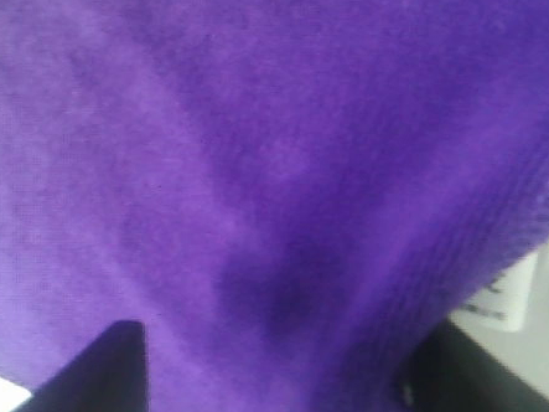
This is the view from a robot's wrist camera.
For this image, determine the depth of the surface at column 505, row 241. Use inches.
4.2 inches.

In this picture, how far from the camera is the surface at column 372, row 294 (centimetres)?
11.9 centimetres.

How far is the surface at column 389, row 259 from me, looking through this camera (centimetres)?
11.6 centimetres.

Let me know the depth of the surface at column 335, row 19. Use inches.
4.4 inches.

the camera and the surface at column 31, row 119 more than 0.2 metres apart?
No.

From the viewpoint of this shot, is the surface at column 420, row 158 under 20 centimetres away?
Yes.

